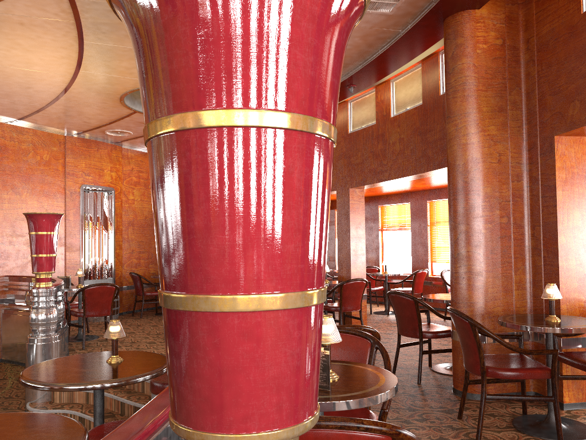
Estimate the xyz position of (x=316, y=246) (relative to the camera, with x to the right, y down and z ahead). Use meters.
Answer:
(0.03, 0.03, 0.69)

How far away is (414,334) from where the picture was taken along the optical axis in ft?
15.2

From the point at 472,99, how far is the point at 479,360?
2.09 metres

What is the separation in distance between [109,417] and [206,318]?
4505 millimetres

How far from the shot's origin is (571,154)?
3865mm

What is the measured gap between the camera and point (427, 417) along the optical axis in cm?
365

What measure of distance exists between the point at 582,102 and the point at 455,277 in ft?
5.23

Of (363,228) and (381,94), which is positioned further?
(363,228)

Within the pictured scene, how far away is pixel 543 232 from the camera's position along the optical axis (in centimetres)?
398

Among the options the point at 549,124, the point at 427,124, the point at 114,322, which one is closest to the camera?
the point at 114,322

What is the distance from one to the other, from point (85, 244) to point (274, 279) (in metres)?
9.08

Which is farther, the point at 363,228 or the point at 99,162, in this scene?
the point at 99,162

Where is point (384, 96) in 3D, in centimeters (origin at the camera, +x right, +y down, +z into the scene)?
(118, -168, 653)

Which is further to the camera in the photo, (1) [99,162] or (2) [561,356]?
(1) [99,162]

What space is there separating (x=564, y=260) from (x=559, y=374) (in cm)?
84

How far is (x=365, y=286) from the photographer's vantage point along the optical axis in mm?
6680

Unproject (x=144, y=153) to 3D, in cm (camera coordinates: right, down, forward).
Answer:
(-296, -146, 1013)

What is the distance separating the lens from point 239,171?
62 centimetres

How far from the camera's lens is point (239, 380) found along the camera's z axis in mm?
635

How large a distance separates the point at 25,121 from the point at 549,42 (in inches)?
284

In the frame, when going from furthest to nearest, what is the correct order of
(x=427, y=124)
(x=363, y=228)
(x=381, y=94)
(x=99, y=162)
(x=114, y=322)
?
(x=99, y=162)
(x=363, y=228)
(x=381, y=94)
(x=427, y=124)
(x=114, y=322)

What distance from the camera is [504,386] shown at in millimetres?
4063

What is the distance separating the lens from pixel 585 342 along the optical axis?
3817 mm
